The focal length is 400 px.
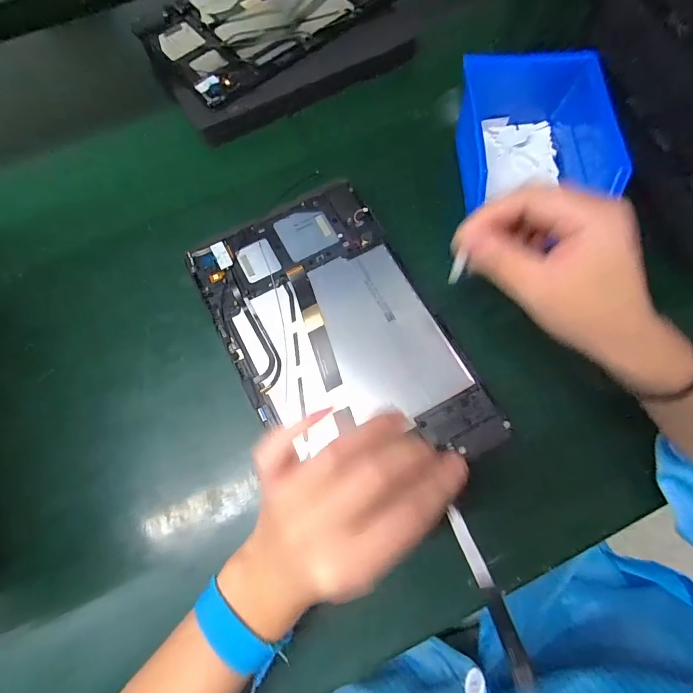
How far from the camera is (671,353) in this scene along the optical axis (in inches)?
8.62

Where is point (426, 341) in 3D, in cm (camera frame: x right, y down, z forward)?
(5.8, -0.3, 28.8)

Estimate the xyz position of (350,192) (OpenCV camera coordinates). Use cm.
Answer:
(0.4, -12.6, 32.7)

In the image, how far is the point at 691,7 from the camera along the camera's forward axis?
0.27m

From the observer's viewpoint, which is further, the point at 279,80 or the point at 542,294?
the point at 279,80

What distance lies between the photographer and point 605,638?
0.32 metres

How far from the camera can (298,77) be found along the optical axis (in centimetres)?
39.6

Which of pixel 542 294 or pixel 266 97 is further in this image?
pixel 266 97

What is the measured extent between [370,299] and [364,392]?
0.236ft

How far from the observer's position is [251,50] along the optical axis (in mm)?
403

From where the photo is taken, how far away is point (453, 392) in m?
0.27

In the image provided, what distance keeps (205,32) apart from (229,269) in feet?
0.96

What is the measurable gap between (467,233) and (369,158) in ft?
0.65

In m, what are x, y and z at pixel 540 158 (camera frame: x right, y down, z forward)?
(0.175, -0.169, 0.358)

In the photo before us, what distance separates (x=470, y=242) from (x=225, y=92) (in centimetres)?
30.6

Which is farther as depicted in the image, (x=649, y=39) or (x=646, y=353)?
(x=649, y=39)

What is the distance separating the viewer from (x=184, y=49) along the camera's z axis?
0.40m

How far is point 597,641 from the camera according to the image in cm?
31.9

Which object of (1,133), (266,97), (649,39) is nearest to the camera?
(649,39)

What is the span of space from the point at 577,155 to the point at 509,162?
54 mm

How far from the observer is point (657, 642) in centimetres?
32.4

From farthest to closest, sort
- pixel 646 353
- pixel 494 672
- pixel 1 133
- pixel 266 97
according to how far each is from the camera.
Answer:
pixel 1 133 > pixel 266 97 > pixel 494 672 > pixel 646 353
